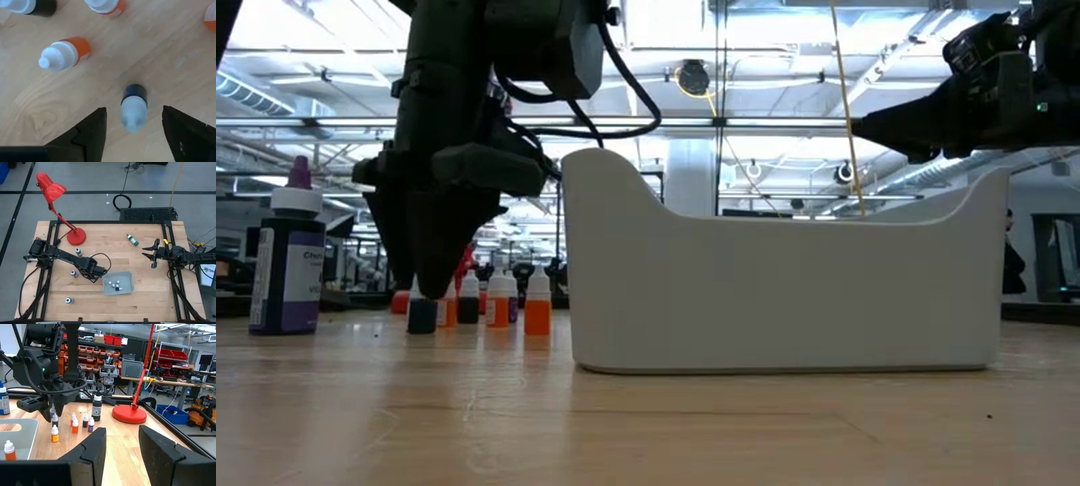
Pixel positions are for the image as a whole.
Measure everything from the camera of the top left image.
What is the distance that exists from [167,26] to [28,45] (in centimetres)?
11.4

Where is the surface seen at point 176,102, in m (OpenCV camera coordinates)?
(0.057, 0.018, 0.128)

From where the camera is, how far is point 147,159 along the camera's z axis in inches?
6.12

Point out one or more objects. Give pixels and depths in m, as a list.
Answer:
- dark-bodied vial (132, 105): 0.099 m

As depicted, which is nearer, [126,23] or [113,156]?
[126,23]

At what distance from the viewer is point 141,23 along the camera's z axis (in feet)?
0.370

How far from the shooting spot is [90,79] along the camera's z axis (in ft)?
0.451

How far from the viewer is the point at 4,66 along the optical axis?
15.1cm

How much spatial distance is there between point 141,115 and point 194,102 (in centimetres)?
5.8

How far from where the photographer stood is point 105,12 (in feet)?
0.294

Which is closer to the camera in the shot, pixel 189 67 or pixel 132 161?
pixel 189 67

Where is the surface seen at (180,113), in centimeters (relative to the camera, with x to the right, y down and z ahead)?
(4.2, 1.9, 8.8)

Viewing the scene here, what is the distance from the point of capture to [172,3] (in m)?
0.104

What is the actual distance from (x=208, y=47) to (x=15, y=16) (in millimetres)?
151

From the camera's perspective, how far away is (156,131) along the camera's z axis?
0.464 ft

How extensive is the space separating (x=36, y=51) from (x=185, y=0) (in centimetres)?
12.2

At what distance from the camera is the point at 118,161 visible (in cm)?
16.4

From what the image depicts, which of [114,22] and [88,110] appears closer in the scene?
[114,22]
